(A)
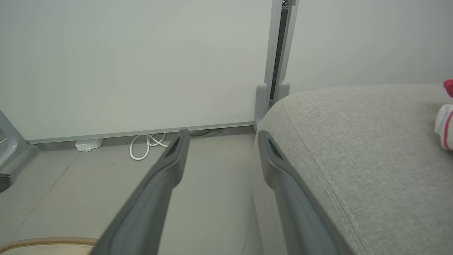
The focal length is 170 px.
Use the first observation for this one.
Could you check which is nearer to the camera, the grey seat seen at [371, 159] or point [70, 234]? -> the grey seat seen at [371, 159]
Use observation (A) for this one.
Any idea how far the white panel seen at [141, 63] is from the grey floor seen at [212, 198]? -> 46.2 cm
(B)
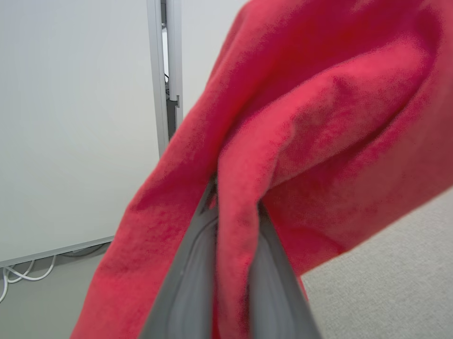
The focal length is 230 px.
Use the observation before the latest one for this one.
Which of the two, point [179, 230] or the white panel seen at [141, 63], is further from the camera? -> the white panel seen at [141, 63]
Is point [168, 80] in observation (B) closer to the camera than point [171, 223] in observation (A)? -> no
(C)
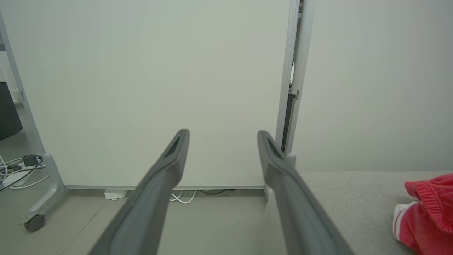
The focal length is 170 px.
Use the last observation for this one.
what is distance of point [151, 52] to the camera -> 56.6 cm
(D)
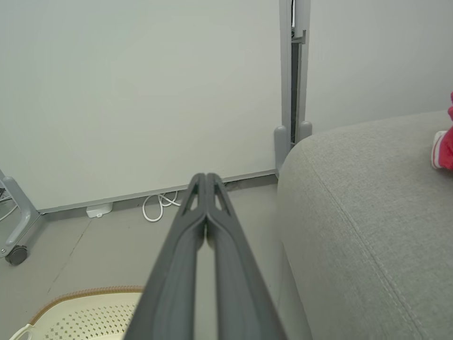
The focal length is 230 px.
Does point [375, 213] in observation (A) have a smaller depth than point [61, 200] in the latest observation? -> yes
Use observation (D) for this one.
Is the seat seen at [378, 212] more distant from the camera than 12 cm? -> yes
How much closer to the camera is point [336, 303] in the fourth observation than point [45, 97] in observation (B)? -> 24.8 cm
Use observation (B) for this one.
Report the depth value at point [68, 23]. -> 47.6 cm
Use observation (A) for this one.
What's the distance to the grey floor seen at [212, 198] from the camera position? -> 52.4 cm
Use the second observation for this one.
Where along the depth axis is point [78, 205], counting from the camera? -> 64.3 cm
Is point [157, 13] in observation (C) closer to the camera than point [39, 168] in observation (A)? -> yes
